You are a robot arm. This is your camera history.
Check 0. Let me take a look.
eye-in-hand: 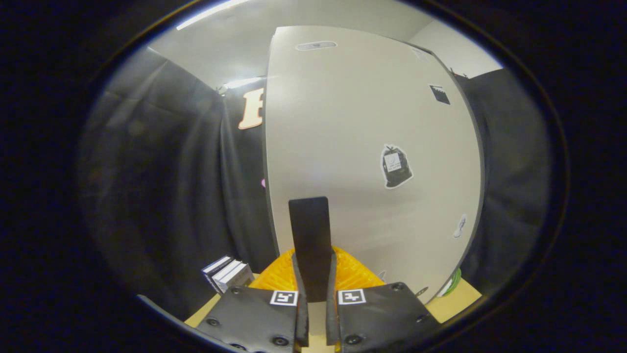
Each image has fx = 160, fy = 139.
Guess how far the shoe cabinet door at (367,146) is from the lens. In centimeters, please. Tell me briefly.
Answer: Roughly 16.9cm from the viewpoint.
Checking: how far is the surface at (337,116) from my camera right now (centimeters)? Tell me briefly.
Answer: Looks like 16.5cm.
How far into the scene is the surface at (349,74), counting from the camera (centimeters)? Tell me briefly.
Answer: About 16.3cm from the camera.
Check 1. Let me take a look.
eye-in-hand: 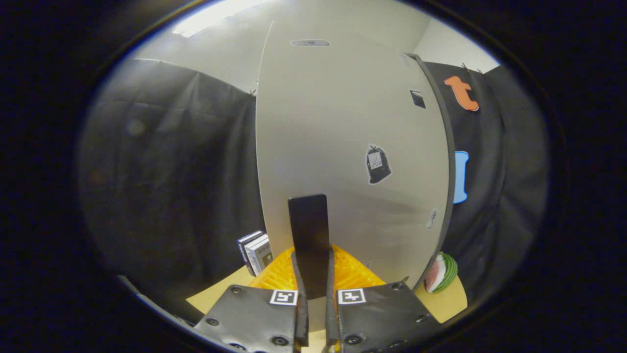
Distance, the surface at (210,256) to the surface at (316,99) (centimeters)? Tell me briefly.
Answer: ~97.8cm
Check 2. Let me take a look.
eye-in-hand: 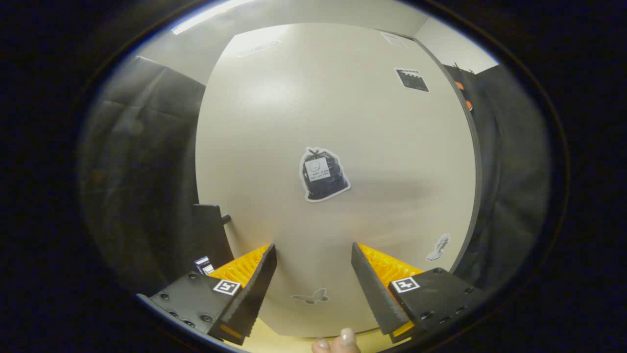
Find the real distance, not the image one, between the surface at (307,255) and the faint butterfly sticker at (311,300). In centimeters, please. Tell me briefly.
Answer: Roughly 8.5cm in a straight line.
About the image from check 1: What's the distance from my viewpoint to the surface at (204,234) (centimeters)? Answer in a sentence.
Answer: The depth is 66.8cm.
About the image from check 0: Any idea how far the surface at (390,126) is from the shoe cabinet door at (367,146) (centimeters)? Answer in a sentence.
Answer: It comes to 4.6cm.
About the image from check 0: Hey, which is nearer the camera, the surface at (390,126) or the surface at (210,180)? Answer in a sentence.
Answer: It looks like the surface at (390,126) is nearer.
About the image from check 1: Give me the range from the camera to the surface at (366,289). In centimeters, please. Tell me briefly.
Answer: Close to 6.9cm.
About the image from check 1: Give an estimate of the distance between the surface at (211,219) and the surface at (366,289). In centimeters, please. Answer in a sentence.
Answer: I'd say 90.9cm.
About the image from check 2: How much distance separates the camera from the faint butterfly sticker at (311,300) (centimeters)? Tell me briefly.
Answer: Looks like 15.0cm.
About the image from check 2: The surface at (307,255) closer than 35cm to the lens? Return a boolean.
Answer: true
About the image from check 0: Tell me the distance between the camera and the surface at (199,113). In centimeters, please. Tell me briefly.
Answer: Roughly 75.8cm from the viewpoint.
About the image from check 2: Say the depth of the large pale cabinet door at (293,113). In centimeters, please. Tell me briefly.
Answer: Roughly 15.1cm from the viewpoint.
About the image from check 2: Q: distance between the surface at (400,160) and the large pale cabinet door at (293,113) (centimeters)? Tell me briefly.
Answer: Straight line: 12.3cm.
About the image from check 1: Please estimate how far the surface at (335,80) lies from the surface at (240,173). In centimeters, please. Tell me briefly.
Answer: Around 90.3cm.
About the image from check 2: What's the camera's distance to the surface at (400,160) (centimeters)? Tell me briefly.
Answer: 14.7cm from the camera.
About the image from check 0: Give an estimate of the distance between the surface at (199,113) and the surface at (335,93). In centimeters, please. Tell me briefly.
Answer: Around 109.2cm.
